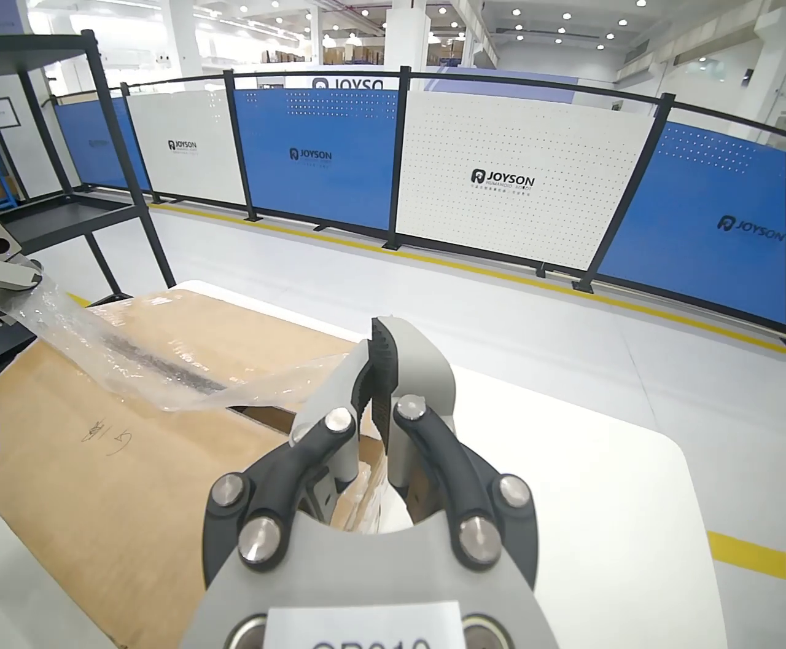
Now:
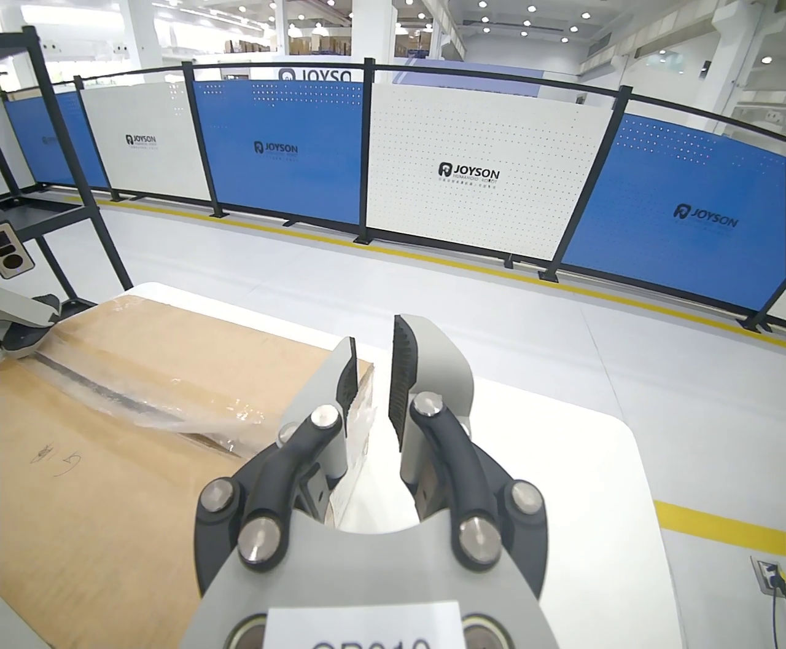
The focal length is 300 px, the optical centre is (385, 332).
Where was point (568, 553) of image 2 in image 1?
[618, 576]
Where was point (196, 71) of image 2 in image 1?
[236, 80]
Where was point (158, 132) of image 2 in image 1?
[198, 138]
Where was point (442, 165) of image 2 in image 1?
[475, 171]
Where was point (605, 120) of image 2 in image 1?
[646, 127]
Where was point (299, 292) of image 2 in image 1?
[328, 295]
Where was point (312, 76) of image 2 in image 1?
[344, 85]
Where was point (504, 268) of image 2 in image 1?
[536, 277]
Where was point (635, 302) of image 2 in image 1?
[675, 317]
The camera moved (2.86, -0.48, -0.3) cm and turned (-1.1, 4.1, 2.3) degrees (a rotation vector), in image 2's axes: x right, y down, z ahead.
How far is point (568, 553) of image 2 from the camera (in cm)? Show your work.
Same point in image 1: (618, 576)
Lens distortion: too large to triangulate
Estimated depth ≈ 31.5 cm
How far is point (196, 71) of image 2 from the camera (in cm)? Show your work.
Same point in image 1: (236, 80)
Lens distortion: too large to triangulate
Estimated depth ≈ 213.8 cm
